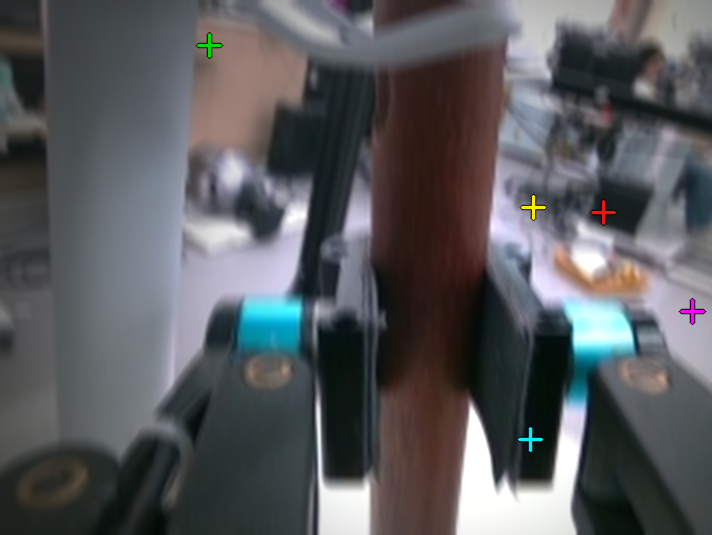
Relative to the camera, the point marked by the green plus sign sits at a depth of 2.75 m.
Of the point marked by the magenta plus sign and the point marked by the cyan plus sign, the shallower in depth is the point marked by the cyan plus sign.
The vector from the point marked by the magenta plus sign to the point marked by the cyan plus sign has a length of 3.10 m.
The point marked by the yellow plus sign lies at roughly 3.82 m from the camera.
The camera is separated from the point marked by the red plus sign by 3.33 m.
